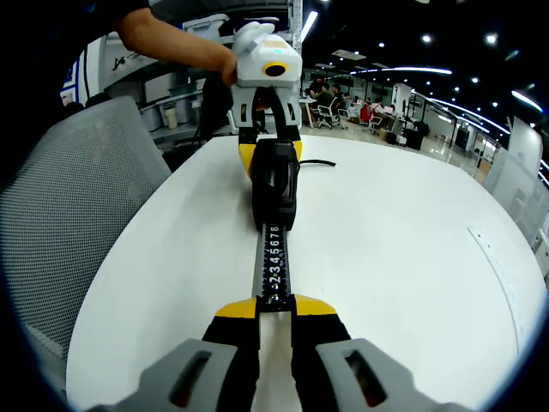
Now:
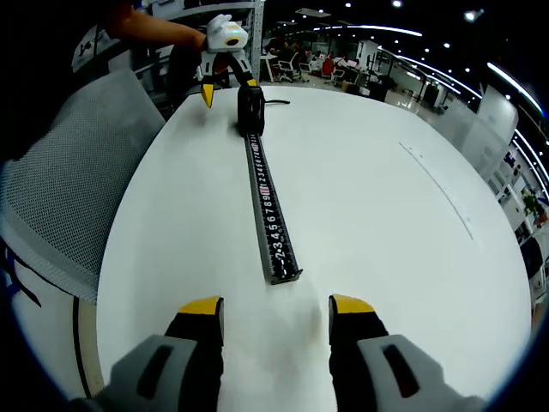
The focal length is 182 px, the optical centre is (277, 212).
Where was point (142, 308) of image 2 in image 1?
out of view
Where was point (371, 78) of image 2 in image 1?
[407, 125]
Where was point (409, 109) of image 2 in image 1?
[443, 156]
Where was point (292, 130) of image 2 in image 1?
[340, 219]
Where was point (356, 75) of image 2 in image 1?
[393, 122]
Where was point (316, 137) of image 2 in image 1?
[375, 237]
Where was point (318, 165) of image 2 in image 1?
[377, 305]
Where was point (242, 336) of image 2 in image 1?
out of view
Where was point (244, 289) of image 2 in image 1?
out of view
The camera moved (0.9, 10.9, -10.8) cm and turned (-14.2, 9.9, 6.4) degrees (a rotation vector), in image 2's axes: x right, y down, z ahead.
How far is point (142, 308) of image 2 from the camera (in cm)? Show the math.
Same point in image 1: out of view, so can't triangulate
Depth ≈ 11.9 cm
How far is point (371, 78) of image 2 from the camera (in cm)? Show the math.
Same point in image 1: (407, 125)
Lens distortion: too large to triangulate
Depth ≈ 340.4 cm
